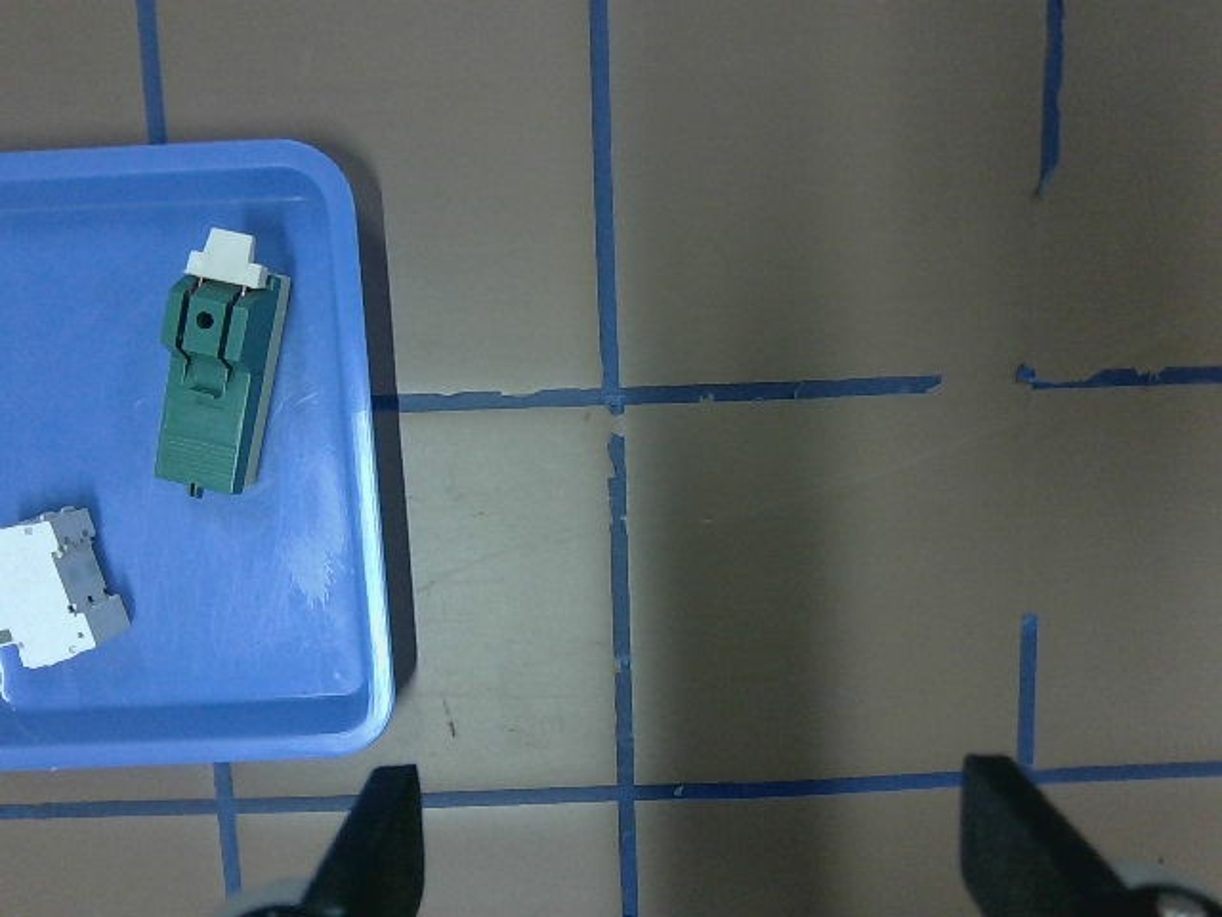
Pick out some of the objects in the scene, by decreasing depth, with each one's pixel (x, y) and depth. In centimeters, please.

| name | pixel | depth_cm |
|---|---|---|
| blue plastic tray | [258, 629] | 51.3 |
| white circuit breaker | [56, 604] | 47.4 |

